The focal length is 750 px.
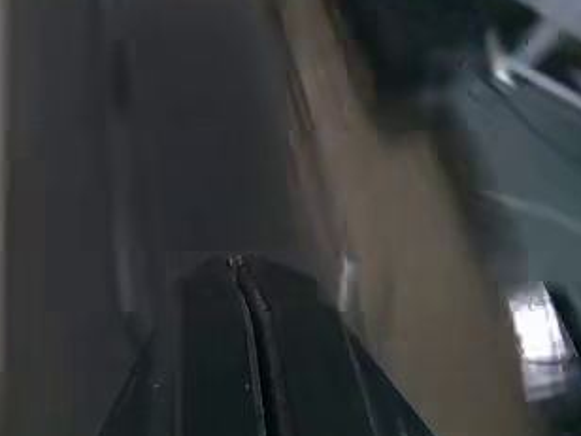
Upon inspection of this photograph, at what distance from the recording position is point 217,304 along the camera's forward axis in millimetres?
76

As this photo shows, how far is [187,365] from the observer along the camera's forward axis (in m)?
0.068

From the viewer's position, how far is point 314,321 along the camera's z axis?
76mm

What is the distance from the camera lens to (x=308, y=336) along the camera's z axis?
0.073m

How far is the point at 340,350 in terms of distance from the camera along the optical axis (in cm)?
7.3

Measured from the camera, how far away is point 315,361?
0.070 metres

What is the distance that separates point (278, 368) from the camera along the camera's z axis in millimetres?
69

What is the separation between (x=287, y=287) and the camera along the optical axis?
80 millimetres

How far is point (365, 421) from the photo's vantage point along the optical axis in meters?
0.066
